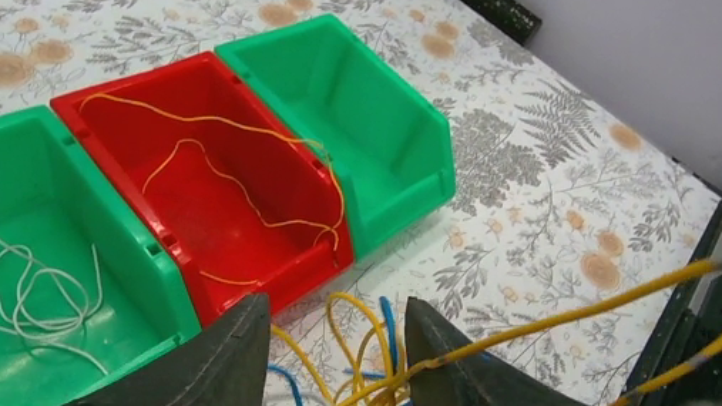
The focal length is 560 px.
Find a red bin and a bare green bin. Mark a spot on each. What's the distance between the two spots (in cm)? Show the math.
Red bin: pixel (254, 252), depth: about 40.8 cm
Bare green bin: pixel (368, 110), depth: about 47.7 cm
Offset across the image: about 14.8 cm
Depth offset = 47.7 - 40.8 = 6.9 cm
Distance = sqrt(offset across the image^2 + depth offset^2) = sqrt(14.8^2 + 6.9^2) = 16.3 cm
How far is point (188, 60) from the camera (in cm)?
39.0
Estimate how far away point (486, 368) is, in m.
0.095
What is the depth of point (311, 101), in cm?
51.6
